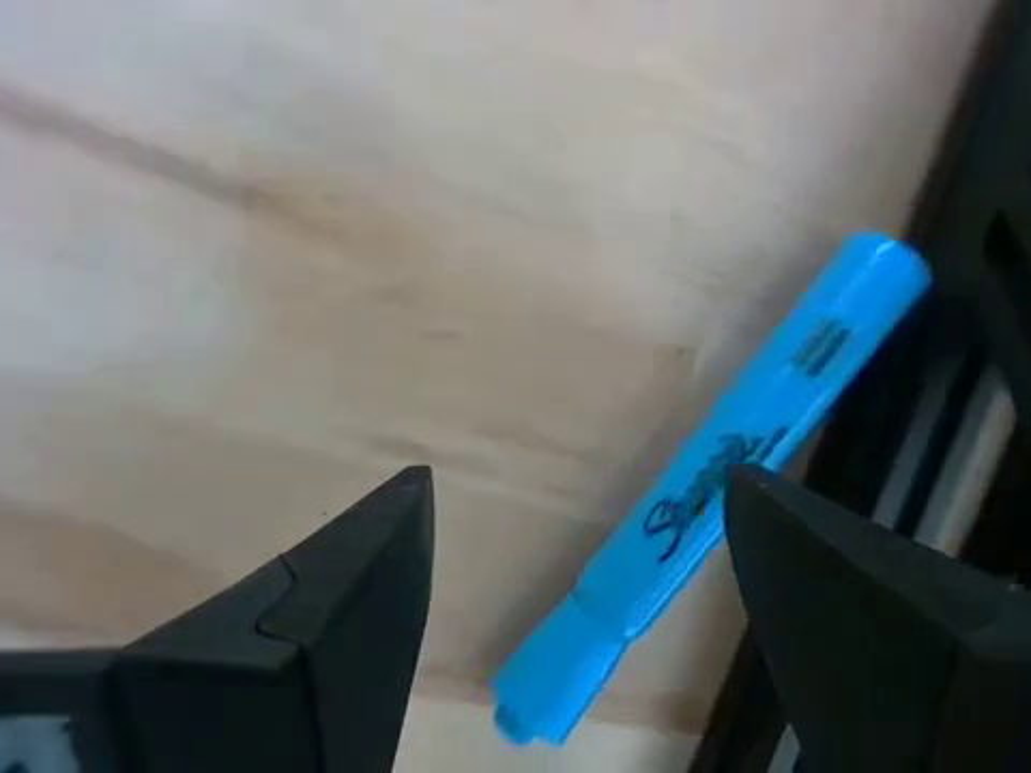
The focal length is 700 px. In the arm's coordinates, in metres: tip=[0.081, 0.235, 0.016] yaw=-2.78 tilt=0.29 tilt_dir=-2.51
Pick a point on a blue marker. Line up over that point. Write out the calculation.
Blue marker: at (705, 516)
Where the gripper would land: (552, 450)
Offset right in the image ~ 0.027 m
Offset up in the image ~ -0.011 m
Image right, in the arm's axes = (cos(yaw), sin(yaw)) = (cos(-2.78), sin(-2.78)) = (-0.935, -0.354)
Image up, in the arm's axes = (-sin(yaw), cos(yaw)) = (0.354, -0.935)
Move = offset right * image right + offset up * image up = 0.027 * (-0.935, -0.354) + (-0.011) * (0.354, -0.935) = (-0.029, 0.001) m
Target = tip + move = (0.081, 0.235) + (-0.029, 0.001) = (0.052, 0.236) m
Length of the move = sqrt((-0.029)**2 + 0.001**2) = 0.029 m
Already lined up (within 0.02 m)? 0.029 >= 0.02, so no
